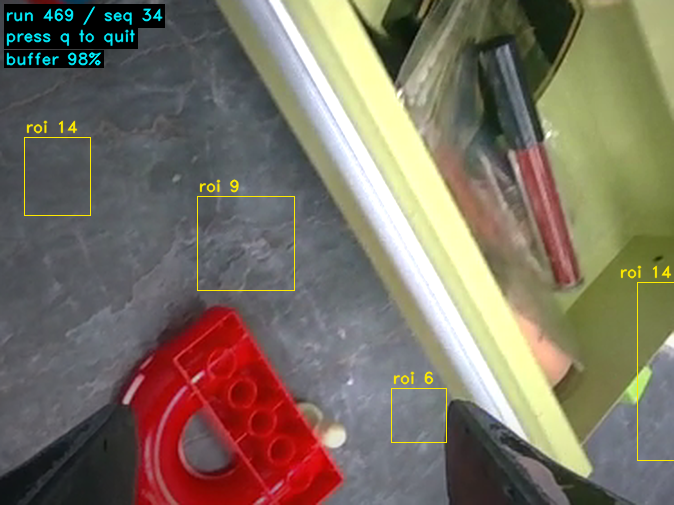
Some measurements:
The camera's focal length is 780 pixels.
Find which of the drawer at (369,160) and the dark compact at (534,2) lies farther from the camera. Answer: The dark compact.
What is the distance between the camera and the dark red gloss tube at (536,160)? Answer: 28.9 centimetres.
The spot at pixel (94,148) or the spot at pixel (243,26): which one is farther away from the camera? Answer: The spot at pixel (94,148).
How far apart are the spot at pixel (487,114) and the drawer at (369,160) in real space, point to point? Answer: 8.5 centimetres.
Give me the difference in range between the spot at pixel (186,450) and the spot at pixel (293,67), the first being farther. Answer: 11.1 centimetres.
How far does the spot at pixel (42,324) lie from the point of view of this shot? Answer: 28.4 centimetres.
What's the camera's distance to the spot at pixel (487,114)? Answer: 28.5 centimetres.
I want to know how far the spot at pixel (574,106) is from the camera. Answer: 32.7 centimetres.
